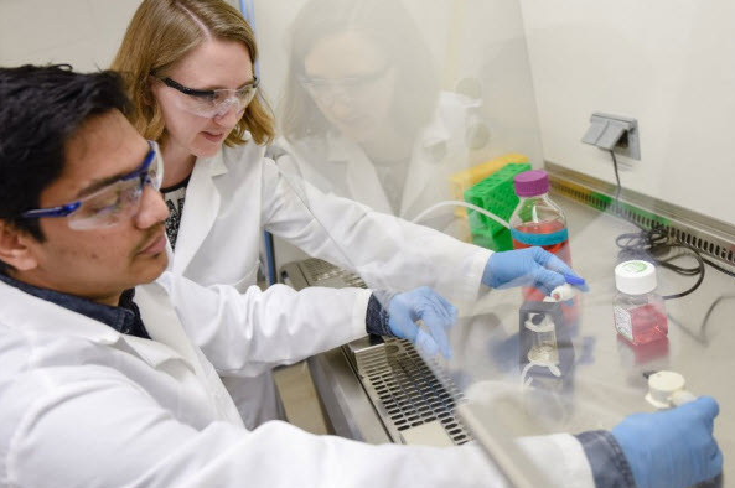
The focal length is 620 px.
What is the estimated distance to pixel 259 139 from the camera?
156 cm

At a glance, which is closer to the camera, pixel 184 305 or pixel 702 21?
pixel 702 21

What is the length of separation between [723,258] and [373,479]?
81 cm

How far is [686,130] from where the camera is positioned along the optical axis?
3.81ft

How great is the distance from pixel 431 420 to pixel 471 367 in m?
0.13

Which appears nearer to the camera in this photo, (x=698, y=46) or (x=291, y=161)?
(x=698, y=46)

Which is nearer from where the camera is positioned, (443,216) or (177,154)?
(443,216)

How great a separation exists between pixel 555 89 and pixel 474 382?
2.87 feet

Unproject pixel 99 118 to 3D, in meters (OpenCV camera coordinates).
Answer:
(-0.35, -0.16, 0.81)

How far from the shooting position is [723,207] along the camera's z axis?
113 cm

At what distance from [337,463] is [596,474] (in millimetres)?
283

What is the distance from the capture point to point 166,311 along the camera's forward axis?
3.63ft

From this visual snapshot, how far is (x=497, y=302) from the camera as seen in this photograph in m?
1.02

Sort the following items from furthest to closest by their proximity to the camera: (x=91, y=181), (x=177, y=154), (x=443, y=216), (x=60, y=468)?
(x=177, y=154) → (x=443, y=216) → (x=91, y=181) → (x=60, y=468)

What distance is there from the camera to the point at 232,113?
1.34 meters

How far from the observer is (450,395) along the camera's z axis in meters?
0.98

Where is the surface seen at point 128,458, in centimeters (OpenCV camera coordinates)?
(-26, 23, 67)

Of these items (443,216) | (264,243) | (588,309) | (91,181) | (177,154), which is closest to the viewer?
(91,181)

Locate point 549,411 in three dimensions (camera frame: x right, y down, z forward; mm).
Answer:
(229, 211, 779)

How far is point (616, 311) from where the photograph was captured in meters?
0.93

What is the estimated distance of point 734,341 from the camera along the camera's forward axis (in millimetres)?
902

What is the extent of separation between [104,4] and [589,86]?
6.44ft

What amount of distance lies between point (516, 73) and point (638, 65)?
0.28 m
